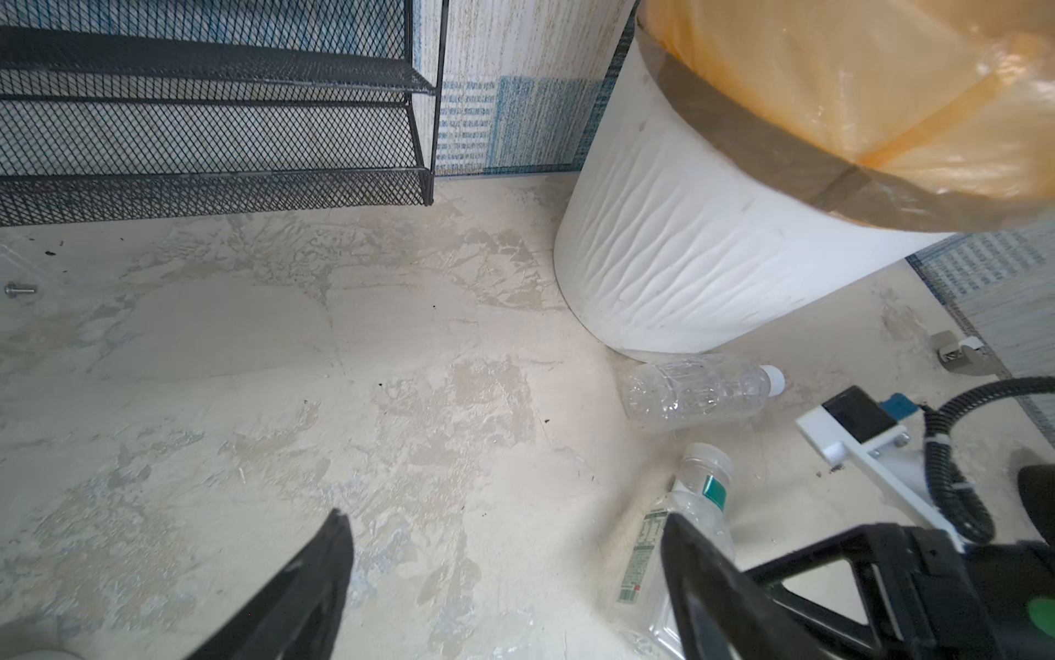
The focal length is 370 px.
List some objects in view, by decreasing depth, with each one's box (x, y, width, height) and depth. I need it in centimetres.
clear plastic bottle: [621, 354, 164, 78]; 32.6 cm
white trash can: [554, 39, 395, 321]; 26.6 cm
clear plastic bottle: [611, 443, 123, 216]; 25.3 cm

